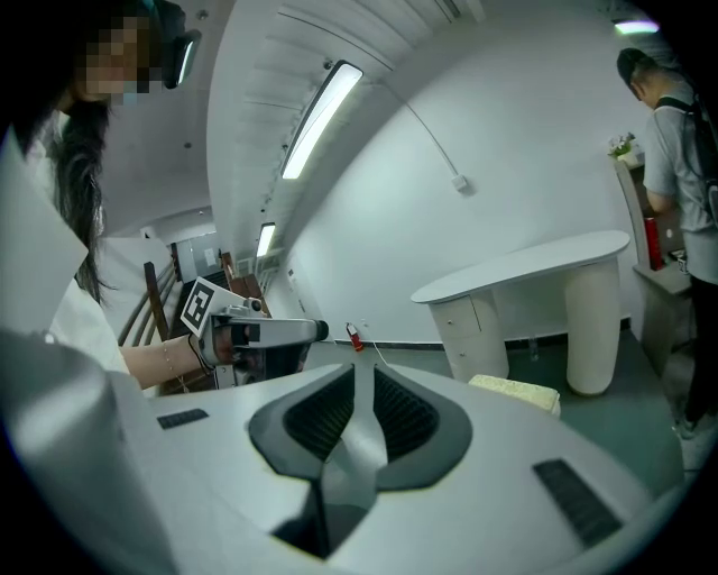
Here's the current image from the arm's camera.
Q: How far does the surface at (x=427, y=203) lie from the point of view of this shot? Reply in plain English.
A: Somewhere near 1.20 m.
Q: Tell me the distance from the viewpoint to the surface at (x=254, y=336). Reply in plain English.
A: It's about 0.15 m away.
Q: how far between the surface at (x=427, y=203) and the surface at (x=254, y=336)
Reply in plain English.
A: Roughly 1.40 m in a straight line.
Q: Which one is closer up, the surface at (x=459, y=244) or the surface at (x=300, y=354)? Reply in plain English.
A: The surface at (x=300, y=354) is nearer.
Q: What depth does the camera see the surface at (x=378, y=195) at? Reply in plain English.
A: The surface at (x=378, y=195) sits about 1.47 m away.
